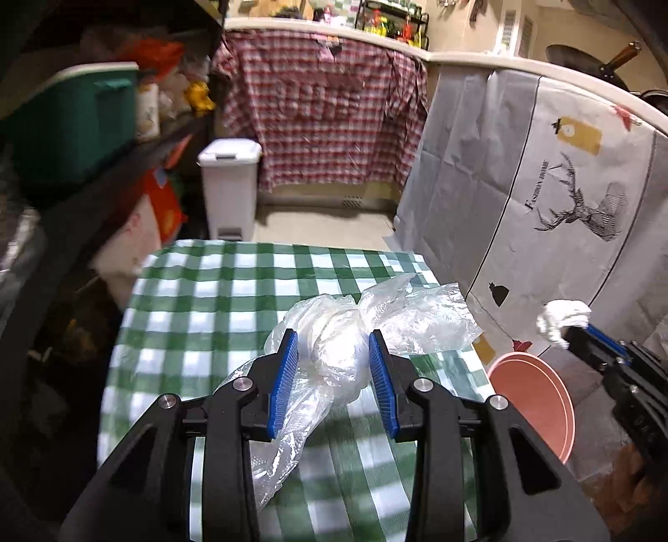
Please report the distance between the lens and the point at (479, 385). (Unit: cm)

28 cm

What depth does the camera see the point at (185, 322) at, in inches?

11 in

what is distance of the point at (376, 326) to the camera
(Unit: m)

0.13 m

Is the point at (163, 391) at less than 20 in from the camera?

yes

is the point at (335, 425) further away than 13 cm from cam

yes

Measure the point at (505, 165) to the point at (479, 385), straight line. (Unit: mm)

537 mm

